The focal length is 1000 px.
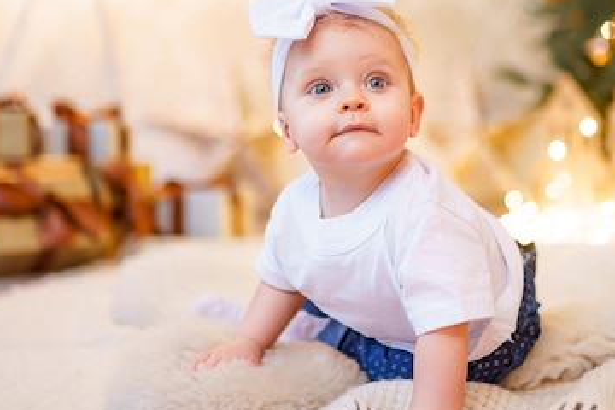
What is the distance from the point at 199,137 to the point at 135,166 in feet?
1.28

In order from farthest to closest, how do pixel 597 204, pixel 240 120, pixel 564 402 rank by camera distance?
pixel 240 120
pixel 597 204
pixel 564 402

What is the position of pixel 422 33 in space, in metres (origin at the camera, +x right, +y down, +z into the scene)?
(0.39, -0.58, 3.31)

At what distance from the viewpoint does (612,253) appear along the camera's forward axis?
6.22 feet

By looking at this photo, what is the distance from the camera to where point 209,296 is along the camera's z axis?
144 cm

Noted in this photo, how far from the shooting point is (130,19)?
3.26 m

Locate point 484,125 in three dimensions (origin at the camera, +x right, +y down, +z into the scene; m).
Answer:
(0.58, -0.26, 3.25)

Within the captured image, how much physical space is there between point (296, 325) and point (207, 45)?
6.85ft

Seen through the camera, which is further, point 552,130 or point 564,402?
point 552,130

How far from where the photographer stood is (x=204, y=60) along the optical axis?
3241 mm

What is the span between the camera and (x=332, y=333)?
1264 millimetres

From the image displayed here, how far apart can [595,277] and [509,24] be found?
68.9 inches

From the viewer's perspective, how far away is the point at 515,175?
129 inches

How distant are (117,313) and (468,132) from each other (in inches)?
70.7

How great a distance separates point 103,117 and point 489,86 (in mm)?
1272

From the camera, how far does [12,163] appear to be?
2.54 meters

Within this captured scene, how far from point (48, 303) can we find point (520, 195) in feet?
4.93

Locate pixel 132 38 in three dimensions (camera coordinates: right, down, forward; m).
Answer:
(-0.57, -0.54, 3.25)

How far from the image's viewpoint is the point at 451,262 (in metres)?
1.01

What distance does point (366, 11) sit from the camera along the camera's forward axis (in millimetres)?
1073

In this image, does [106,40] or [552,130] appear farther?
[106,40]

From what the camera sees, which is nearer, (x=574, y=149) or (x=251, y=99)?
(x=574, y=149)

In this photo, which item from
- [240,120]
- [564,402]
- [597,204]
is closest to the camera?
[564,402]
